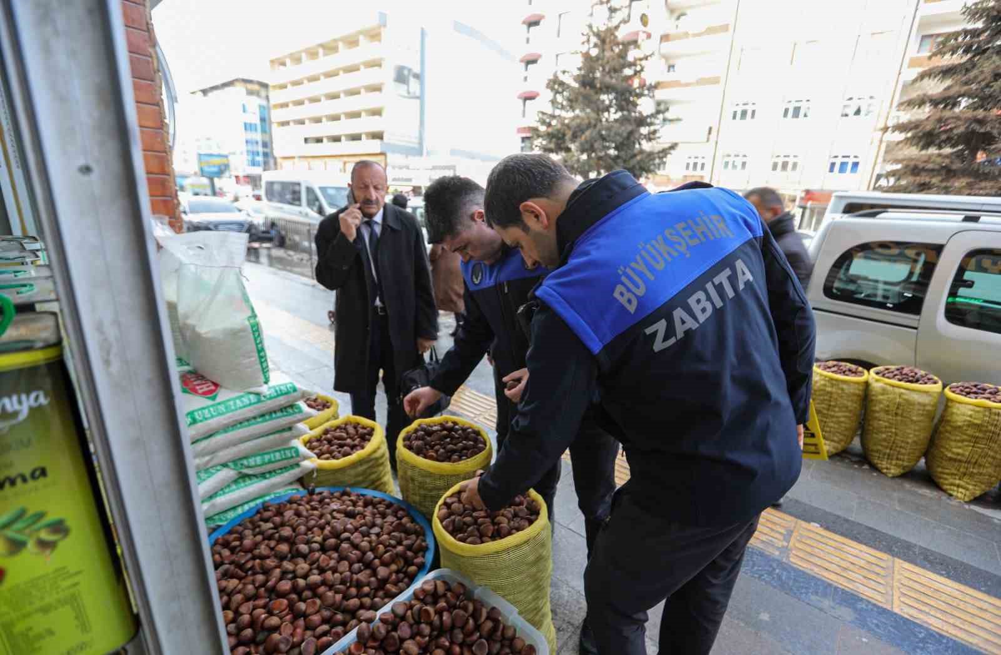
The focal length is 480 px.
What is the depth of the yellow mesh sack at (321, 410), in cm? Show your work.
Edges: (315, 393), (315, 429)
Physical size ≈ 21.2 cm
Size in pixels = 429 - 393 = 36 px
Depth = focal length × physical size / size in pixels = 480 × 21.2 / 36 = 282.7 cm
